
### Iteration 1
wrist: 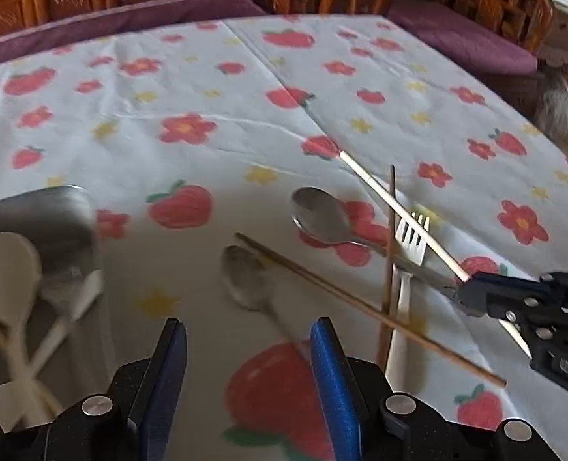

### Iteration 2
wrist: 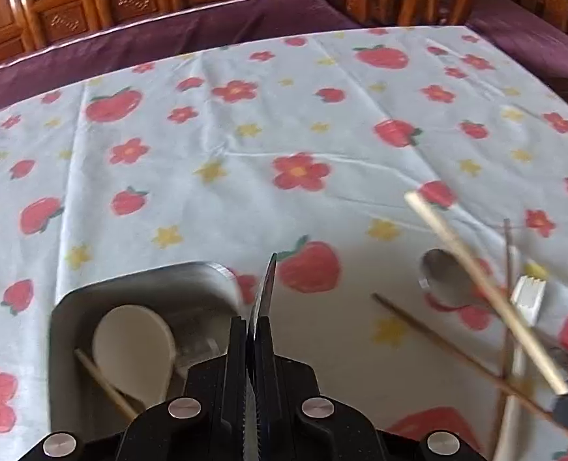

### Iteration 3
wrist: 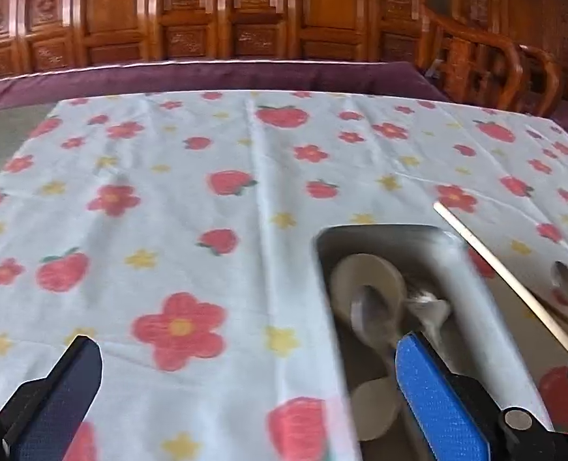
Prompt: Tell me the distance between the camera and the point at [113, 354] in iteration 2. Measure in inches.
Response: 9.2

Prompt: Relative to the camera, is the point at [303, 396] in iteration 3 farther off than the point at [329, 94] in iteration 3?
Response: No.

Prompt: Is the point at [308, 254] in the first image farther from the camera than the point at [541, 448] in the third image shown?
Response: Yes.

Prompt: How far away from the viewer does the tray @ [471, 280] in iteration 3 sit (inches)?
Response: 10.8

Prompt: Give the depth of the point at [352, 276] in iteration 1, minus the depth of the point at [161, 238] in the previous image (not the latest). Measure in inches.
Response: -2.1

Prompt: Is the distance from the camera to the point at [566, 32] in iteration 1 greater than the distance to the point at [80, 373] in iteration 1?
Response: Yes.

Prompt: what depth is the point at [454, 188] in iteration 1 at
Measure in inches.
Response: 13.7

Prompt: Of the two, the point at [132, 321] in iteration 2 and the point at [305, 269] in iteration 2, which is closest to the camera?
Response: point at [132, 321] in iteration 2

